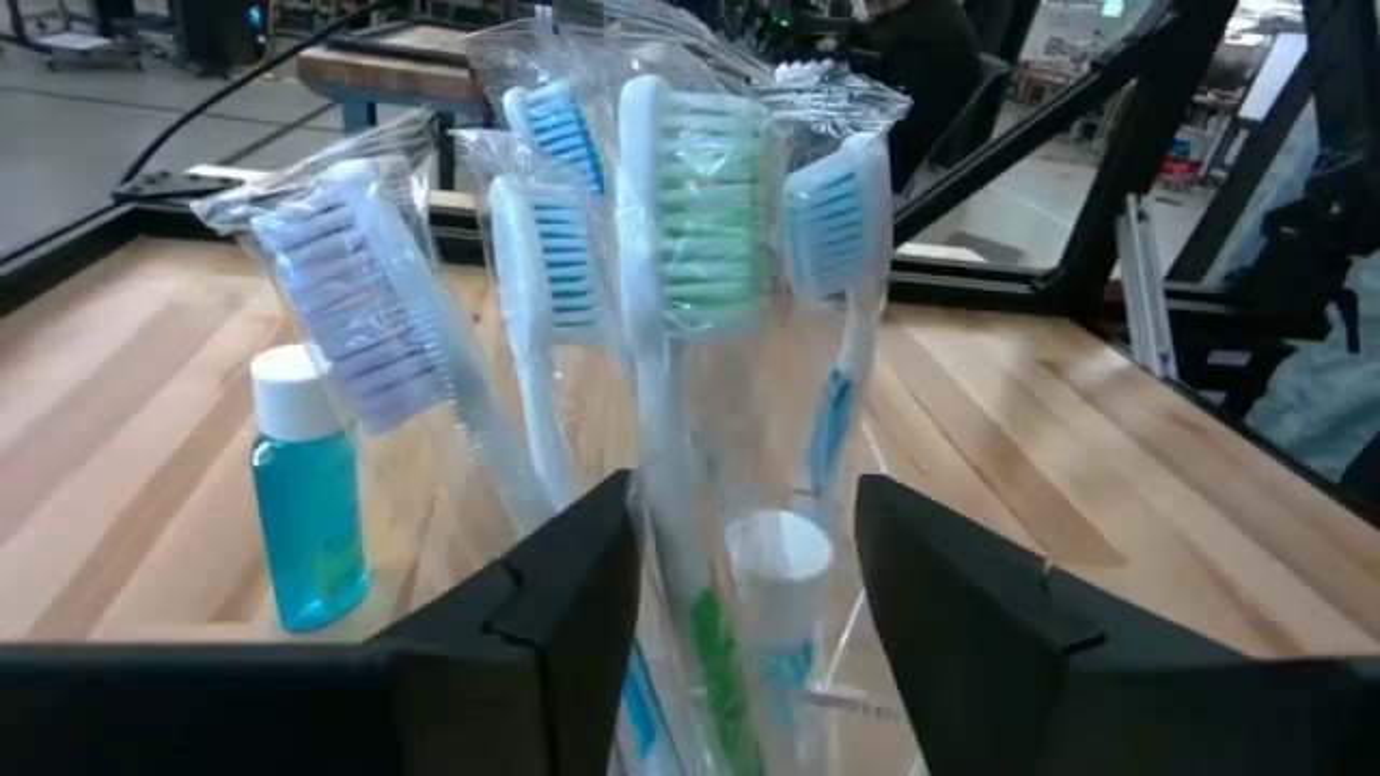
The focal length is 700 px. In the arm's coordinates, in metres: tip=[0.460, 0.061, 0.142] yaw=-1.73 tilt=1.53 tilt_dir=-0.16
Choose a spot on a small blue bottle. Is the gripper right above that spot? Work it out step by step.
Small blue bottle: at (309, 501)
Going straight down, the gripper lands at: (731, 667)
Gap right in the picture ~ -0.117 m
Gap up in the picture ~ 0.081 m
Picture right, in the arm's axes = (cos(yaw), sin(yaw)) = (cos(-1.73), sin(-1.73)) = (-0.159, -0.987)
Picture up, in the arm's axes = (-sin(yaw), cos(yaw)) = (0.987, -0.159)
Move = gap right * picture right + gap up * picture up = -0.117 * (-0.159, -0.987) + 0.081 * (0.987, -0.159) = (0.099, 0.103) m
New position = tip + move = (0.460, 0.061) + (0.099, 0.103) = (0.559, 0.164) m
Length of the move = sqrt(0.099**2 + 0.103**2) = 0.143 m
Lined up (within 0.02 m)? 0.143 >= 0.02, so no
